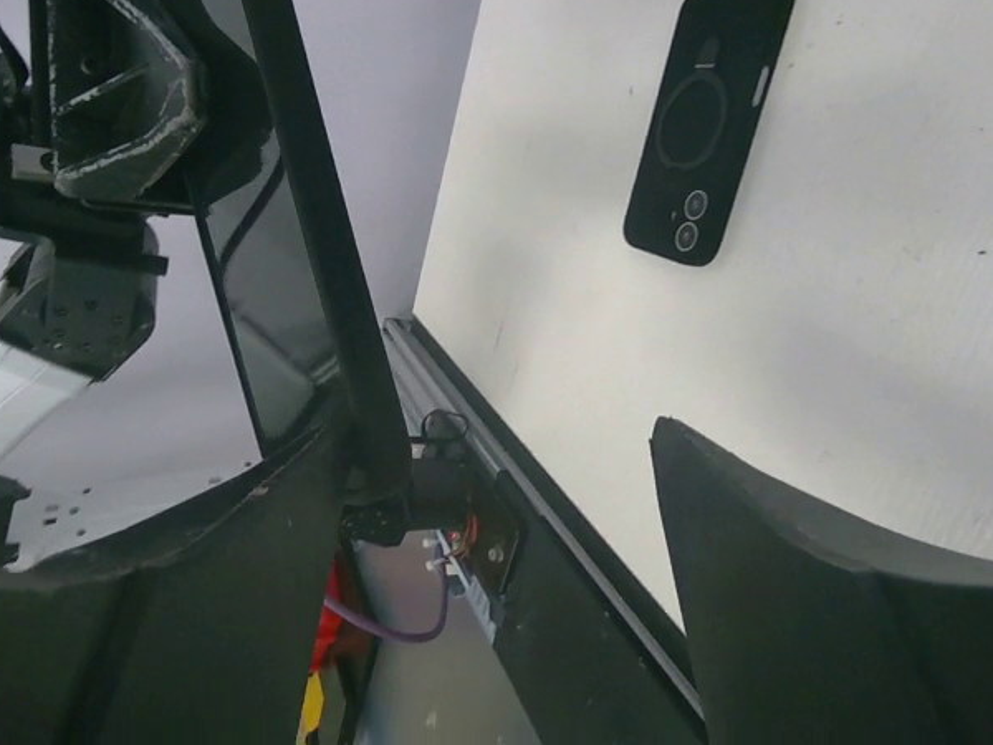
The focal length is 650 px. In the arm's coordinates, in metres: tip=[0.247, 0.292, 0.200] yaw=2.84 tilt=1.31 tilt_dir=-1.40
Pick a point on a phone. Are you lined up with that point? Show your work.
Phone: pixel (732, 24)
Going straight down, the gripper lands at: (948, 439)
Error right in the image ≈ -0.076 m
Error up in the image ≈ 0.219 m
Image right, in the arm's axes = (cos(yaw), sin(yaw)) = (cos(2.84), sin(2.84)) = (-0.955, 0.297)
Image up, in the arm's axes = (-sin(yaw), cos(yaw)) = (-0.297, -0.955)
Move = error right × image right + error up × image up = -0.076 × (-0.955, 0.297) + 0.219 × (-0.297, -0.955) = (0.008, -0.232) m
New position = tip + move = (0.247, 0.292) + (0.008, -0.232) = (0.255, 0.060) m
Length of the move = √(0.008² + (-0.232)²) = 0.232 m
Lined up (within 0.02 m)? 0.232 ≥ 0.02, so no
